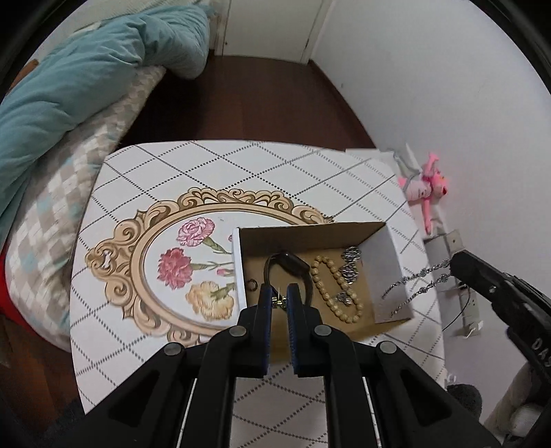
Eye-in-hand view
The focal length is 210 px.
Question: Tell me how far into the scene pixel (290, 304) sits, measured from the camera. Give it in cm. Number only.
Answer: 11.0

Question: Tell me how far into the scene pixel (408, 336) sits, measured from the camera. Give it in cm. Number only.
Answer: 24.8

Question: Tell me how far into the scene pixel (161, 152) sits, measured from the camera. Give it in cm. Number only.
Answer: 28.3

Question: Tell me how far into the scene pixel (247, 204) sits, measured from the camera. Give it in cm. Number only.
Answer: 27.8

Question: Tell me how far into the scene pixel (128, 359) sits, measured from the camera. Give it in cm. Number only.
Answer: 16.2

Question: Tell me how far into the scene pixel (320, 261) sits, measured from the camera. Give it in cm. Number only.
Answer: 25.9

